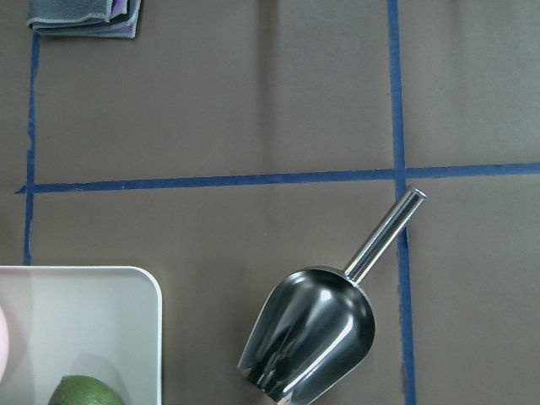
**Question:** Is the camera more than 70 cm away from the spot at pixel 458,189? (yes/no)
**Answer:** No.

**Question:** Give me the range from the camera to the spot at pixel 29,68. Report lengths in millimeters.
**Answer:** 455 mm.

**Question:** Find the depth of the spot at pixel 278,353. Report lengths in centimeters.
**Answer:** 35.7 cm.

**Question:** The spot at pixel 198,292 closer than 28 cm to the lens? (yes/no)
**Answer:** No.

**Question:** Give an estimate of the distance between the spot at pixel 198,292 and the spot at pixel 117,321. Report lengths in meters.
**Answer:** 0.093 m.

